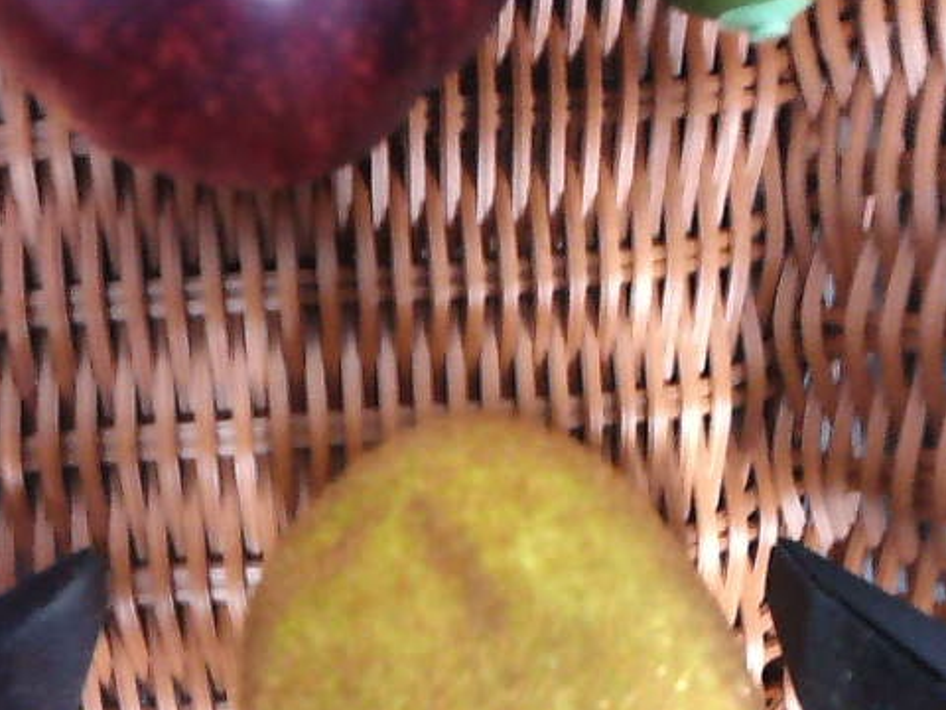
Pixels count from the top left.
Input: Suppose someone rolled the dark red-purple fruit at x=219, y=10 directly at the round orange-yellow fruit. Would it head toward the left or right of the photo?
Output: Right.
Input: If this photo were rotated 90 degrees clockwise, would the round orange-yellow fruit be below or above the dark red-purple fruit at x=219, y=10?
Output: Below.
